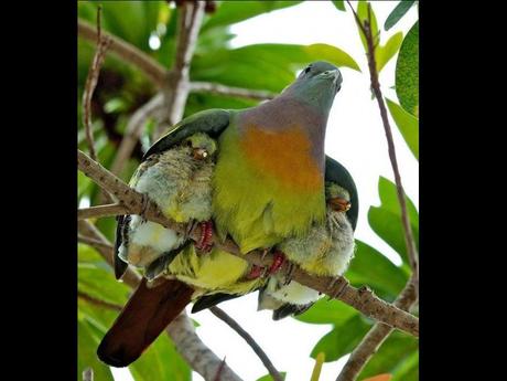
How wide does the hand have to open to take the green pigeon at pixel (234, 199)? about 11.3cm
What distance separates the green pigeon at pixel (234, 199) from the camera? about 85.6cm
